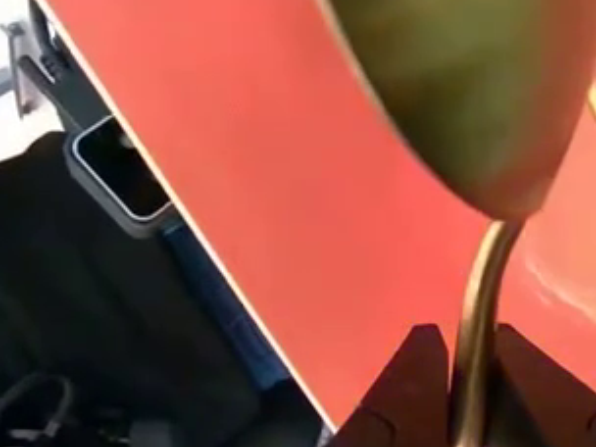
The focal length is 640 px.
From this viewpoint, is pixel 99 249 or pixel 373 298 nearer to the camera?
pixel 373 298

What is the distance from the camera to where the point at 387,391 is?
7.5 cm

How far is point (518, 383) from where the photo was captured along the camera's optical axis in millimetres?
75

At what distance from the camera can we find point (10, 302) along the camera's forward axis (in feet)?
1.869

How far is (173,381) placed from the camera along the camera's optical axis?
0.581 m

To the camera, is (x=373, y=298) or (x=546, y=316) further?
(x=546, y=316)

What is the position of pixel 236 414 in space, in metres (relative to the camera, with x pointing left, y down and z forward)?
(0.055, 0.178, 0.603)

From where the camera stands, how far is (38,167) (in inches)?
23.89

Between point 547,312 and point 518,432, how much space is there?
0.378 feet

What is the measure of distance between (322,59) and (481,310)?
0.239ft

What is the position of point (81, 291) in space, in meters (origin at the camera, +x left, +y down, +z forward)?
(0.178, 0.058, 0.572)

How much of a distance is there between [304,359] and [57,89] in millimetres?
177

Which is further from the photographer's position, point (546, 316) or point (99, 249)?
point (99, 249)

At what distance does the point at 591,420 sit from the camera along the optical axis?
0.206ft

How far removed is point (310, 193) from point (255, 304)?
0.027 m

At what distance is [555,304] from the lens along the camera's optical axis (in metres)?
0.177

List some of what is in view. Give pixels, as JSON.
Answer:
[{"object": "copper-gold spoon", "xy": [463, 32]}]

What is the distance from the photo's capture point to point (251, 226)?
0.452 ft
